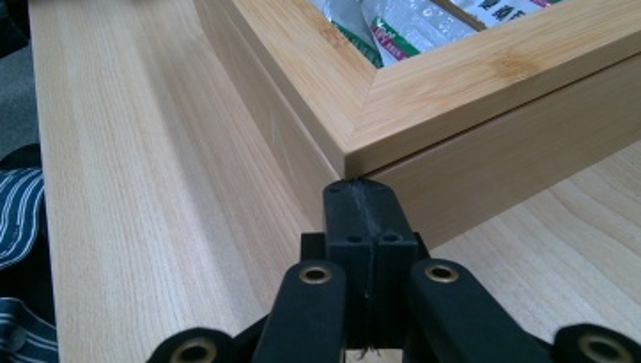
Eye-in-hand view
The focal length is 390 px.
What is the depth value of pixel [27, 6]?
35.3 centimeters
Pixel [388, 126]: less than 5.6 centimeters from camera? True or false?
false
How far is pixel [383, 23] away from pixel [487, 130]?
6.4 centimeters
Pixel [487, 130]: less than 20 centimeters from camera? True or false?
true
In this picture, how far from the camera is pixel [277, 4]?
13.4 centimeters
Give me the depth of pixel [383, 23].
15.1 centimeters
